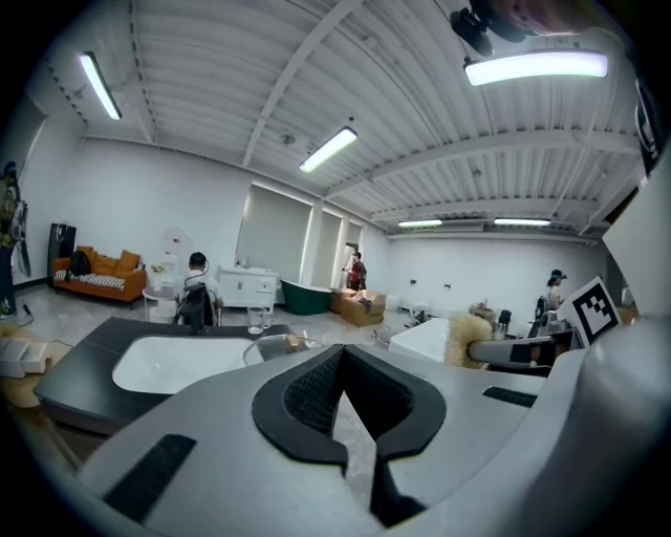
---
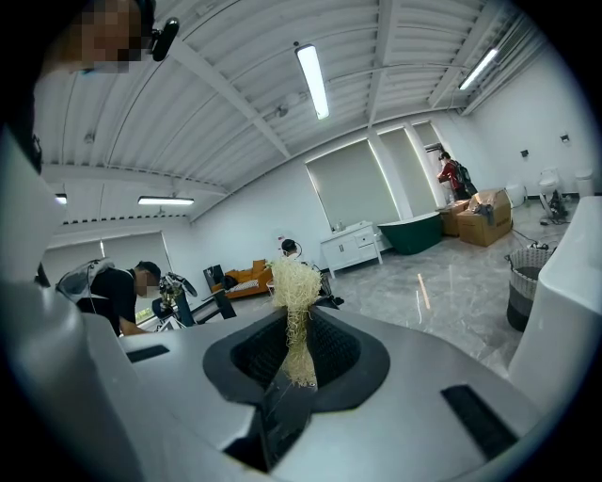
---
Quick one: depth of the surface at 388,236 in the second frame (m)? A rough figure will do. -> about 2.3 metres
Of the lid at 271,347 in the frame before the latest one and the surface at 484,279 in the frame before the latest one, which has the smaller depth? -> the lid at 271,347 in the frame before the latest one
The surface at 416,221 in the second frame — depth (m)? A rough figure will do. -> about 2.0 metres
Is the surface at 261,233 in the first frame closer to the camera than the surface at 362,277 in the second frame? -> nope
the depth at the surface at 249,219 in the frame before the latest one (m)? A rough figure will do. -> about 2.9 metres
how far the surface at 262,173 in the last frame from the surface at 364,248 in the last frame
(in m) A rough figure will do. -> about 2.7 metres
